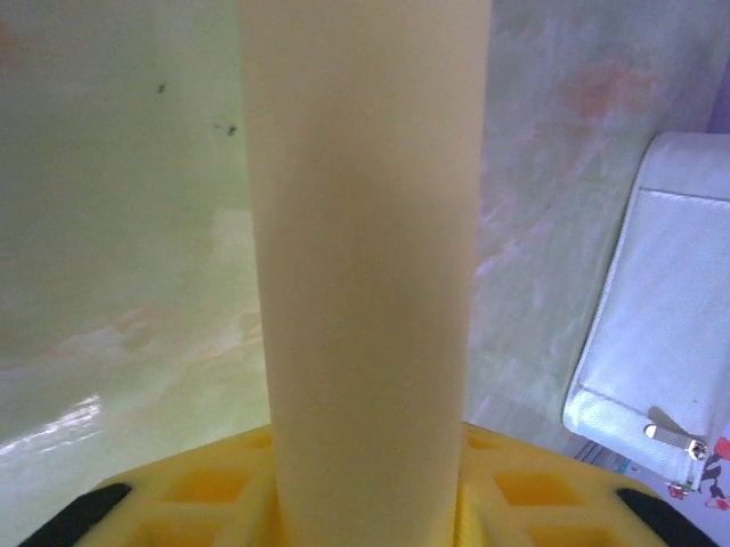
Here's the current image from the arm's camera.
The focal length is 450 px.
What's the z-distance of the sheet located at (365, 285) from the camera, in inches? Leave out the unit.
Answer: 2.1
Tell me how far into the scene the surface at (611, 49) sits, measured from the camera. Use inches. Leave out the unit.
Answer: 9.2
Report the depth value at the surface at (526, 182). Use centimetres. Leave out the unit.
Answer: 20.8
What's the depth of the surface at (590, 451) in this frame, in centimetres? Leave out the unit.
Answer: 49.3
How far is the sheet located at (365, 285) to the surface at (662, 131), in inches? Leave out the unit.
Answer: 15.0
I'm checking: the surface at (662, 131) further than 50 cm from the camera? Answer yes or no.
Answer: no
